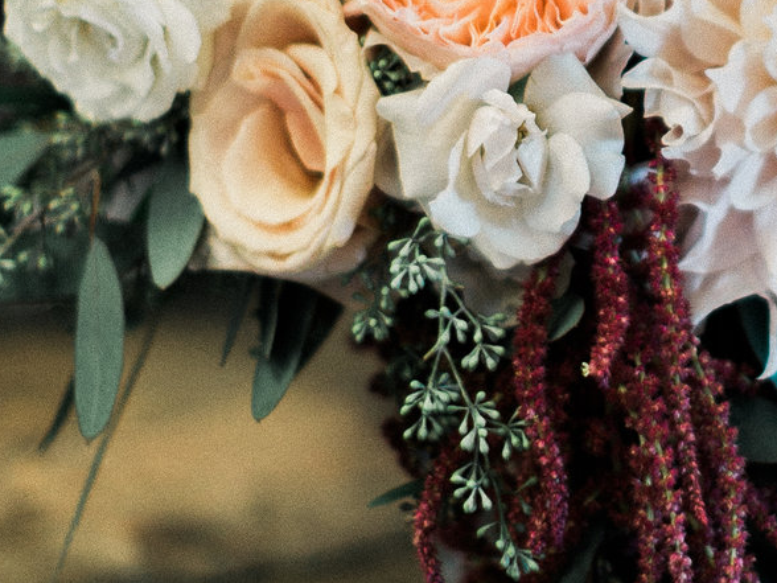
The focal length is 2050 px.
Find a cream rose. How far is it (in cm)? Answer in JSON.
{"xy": [284, 127], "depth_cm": 59.1}
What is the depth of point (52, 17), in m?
0.57
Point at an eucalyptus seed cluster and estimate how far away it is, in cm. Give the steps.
Location: (448, 377)
Edges: (401, 234), (519, 575)
Apparent size = √((519 − 401)² + (575 − 234)²) = 361 px
Actual size ≈ 9.8 cm
Distance from the camera = focal length × actual size ÷ apparent size = 2050 × 9.8 ÷ 361 = 55.7 cm
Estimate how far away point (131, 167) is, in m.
0.63
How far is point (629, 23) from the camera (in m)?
0.54
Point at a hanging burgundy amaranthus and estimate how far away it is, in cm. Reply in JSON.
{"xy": [726, 559], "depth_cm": 52.3}
